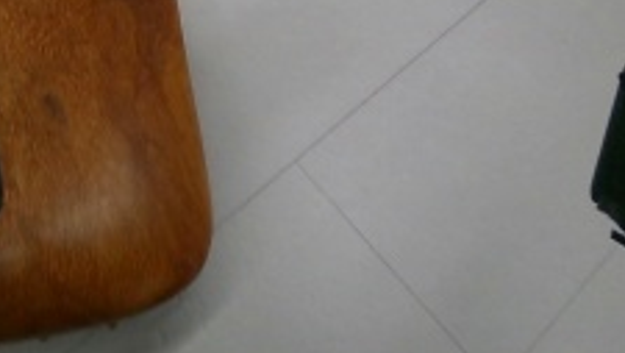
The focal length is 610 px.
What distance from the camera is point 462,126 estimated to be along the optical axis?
21.1 cm

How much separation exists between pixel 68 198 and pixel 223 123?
73 millimetres

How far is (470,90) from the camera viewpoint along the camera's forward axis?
215 mm

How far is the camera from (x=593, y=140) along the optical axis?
22.2 centimetres

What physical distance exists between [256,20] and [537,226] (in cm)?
11.7

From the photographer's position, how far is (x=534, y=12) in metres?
0.229

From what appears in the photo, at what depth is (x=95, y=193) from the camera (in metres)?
0.127

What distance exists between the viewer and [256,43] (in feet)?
0.656

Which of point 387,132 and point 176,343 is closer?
point 176,343

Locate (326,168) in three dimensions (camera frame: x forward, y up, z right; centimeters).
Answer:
(19.6, 0.3, 0.4)

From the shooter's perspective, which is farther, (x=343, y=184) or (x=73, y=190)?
(x=343, y=184)

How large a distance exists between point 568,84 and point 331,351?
0.129 metres

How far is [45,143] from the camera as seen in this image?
0.128 m

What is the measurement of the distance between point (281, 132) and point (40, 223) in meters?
0.090

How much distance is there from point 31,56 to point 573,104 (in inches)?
7.18

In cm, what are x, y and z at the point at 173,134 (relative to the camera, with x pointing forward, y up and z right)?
(14.1, 1.0, -3.3)

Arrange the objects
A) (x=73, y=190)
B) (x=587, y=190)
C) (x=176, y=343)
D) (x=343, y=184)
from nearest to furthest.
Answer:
(x=73, y=190), (x=176, y=343), (x=343, y=184), (x=587, y=190)

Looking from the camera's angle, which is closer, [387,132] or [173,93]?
[173,93]

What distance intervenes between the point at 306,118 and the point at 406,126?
34 mm

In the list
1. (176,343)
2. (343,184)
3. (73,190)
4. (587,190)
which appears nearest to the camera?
(73,190)

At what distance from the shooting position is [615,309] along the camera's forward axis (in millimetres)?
209

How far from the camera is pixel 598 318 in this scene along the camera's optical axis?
0.207 meters

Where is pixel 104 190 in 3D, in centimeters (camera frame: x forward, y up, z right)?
(12.8, -0.3, -4.5)
